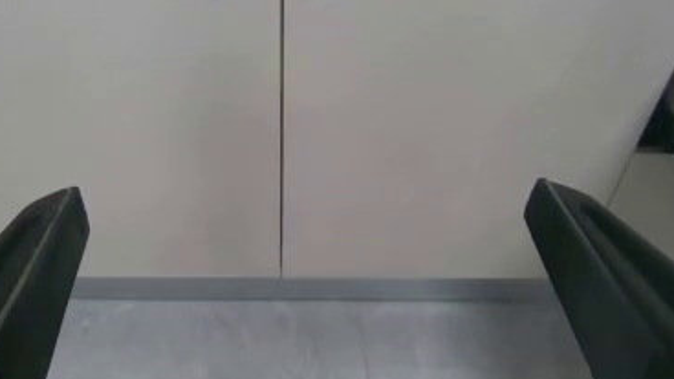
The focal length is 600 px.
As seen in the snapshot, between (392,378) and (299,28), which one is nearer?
(299,28)

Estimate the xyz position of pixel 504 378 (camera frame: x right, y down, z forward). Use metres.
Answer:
(0.230, 0.262, 0.840)

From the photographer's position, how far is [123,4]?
52.1cm

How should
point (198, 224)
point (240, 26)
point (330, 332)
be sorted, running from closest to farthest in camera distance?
1. point (240, 26)
2. point (198, 224)
3. point (330, 332)

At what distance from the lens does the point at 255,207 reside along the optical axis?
70.2 centimetres

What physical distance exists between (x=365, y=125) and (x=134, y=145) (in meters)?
0.247

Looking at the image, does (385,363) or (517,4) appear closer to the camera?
(517,4)

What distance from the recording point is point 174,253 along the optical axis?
74.3cm

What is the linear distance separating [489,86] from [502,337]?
1.403 feet

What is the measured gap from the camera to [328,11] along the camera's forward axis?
1.805 feet

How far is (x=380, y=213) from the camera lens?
2.389 feet

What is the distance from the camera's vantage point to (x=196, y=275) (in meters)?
0.773

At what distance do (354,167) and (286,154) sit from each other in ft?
0.256

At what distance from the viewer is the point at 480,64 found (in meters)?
0.603

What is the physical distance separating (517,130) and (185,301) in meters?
0.524

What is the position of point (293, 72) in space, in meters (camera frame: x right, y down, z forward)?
(-0.044, -0.114, 0.587)

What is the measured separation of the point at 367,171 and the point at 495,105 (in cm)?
15.0

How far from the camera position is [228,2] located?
0.532 meters

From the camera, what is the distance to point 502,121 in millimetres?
651

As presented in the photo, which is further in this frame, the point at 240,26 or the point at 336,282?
the point at 336,282

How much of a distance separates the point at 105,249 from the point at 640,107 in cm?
62.8

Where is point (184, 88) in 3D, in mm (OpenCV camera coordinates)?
(-153, -100, 584)

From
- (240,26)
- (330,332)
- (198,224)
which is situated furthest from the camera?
(330,332)
